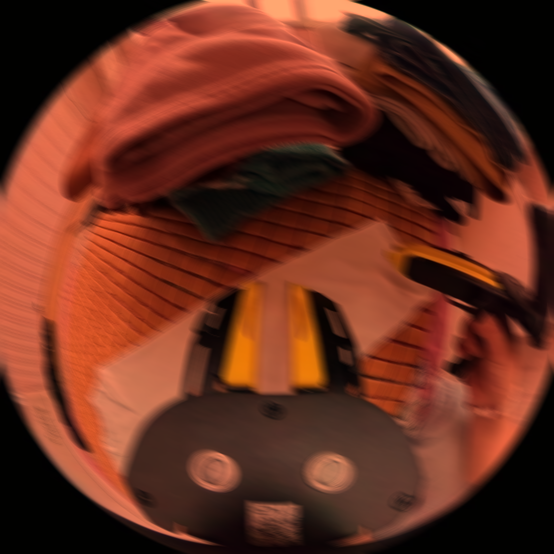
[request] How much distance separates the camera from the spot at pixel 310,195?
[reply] 0.164 metres
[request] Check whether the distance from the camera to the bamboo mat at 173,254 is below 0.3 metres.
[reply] Yep
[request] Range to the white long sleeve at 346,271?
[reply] 0.141 metres
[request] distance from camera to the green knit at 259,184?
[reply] 0.144 metres
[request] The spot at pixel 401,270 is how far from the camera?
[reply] 0.131 metres
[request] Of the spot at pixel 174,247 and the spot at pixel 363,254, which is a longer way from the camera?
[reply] The spot at pixel 174,247
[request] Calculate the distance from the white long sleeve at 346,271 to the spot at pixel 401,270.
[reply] 0.058 metres
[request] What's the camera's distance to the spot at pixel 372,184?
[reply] 0.160 metres
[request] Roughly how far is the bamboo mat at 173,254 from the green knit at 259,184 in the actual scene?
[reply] 0.129 metres
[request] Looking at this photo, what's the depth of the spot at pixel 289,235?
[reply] 0.156 metres
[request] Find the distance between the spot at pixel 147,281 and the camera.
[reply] 0.168 metres
